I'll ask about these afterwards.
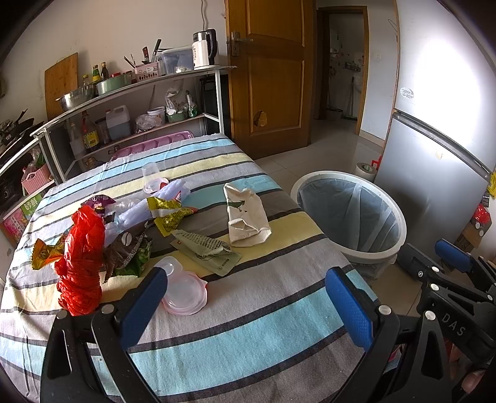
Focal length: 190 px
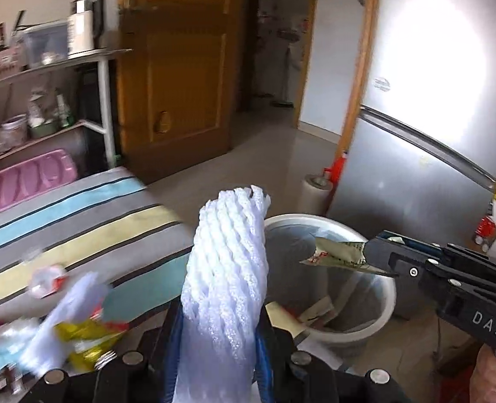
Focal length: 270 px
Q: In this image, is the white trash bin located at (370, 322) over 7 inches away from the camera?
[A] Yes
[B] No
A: A
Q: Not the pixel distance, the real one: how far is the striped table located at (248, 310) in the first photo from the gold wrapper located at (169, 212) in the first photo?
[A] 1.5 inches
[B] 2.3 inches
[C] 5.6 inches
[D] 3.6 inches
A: C
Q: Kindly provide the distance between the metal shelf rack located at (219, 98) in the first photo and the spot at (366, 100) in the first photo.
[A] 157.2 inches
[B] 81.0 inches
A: B
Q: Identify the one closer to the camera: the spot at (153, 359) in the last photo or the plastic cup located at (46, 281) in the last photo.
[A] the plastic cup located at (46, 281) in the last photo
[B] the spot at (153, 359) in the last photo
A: B
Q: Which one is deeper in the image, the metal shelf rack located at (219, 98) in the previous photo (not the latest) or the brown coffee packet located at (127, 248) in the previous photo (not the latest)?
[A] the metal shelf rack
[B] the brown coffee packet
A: A
